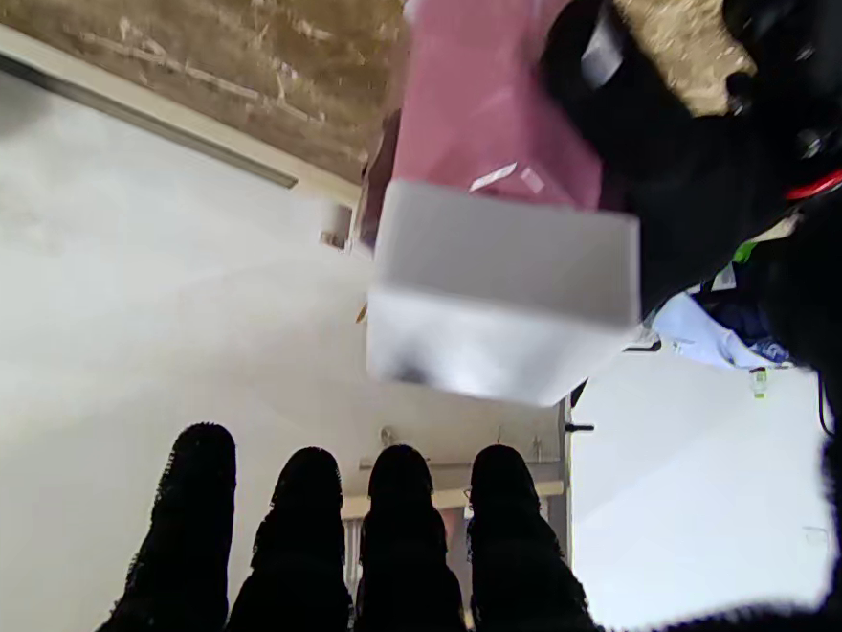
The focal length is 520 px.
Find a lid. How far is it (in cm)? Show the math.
Location: (502, 282)
Edges: (374, 278), (640, 320)
Apparent span = sqrt((640 - 374)**2 + (320 - 278)**2) = 269 px
Actual span ~ 5.5 cm
Distance = focal length * actual span / apparent span = 520 * 5.5 / 269 = 10.6 cm
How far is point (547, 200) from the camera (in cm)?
11.4
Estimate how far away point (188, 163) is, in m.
0.635
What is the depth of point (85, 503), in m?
0.527
